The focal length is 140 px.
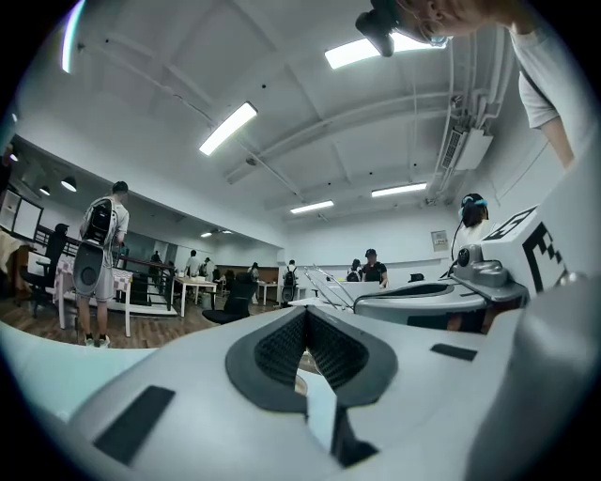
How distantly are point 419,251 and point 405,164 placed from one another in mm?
2275

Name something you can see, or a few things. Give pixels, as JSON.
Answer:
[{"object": "glasses", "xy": [328, 283]}]

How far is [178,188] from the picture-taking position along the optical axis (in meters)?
2.377

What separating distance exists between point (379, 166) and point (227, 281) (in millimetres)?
6128

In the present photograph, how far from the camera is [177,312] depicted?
7.441ft

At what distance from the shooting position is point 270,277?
528.5cm

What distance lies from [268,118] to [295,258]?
13.543 feet

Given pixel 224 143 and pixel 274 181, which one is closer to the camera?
pixel 224 143

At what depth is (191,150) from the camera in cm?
247.6

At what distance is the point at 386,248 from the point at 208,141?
4612 mm

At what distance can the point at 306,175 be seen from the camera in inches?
130.64

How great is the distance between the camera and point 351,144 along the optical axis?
7.768 ft

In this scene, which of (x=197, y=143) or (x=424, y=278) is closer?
(x=197, y=143)

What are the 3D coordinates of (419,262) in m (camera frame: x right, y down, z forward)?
(3.164, 0.653, 3.172)

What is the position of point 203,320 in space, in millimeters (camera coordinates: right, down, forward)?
(-1968, 1645, 2260)

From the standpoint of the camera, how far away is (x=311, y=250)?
188.35 inches

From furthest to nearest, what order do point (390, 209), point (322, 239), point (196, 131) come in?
1. point (322, 239)
2. point (390, 209)
3. point (196, 131)

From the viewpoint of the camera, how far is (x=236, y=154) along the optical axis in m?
2.743
